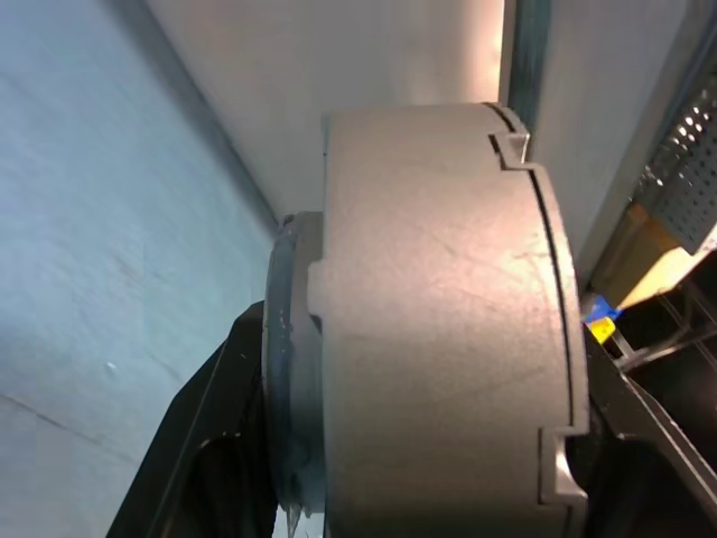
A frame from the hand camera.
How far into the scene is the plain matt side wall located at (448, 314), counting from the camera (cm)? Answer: 5.8 cm
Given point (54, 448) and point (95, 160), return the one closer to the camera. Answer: point (54, 448)
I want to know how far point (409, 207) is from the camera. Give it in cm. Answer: 6.4 cm
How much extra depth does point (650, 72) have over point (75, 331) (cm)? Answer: 33.0 cm
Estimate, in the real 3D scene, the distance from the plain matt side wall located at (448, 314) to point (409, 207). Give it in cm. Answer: 1.6 cm
